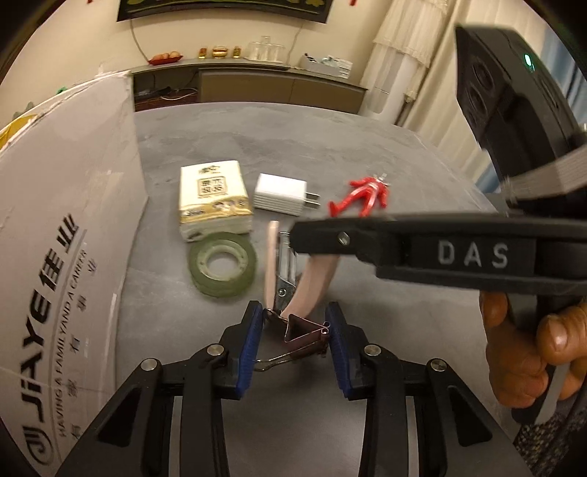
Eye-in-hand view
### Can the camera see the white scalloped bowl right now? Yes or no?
no

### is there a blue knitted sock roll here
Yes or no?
no

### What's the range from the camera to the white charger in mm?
187 mm

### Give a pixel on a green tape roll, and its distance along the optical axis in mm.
<222, 264>, 155 mm

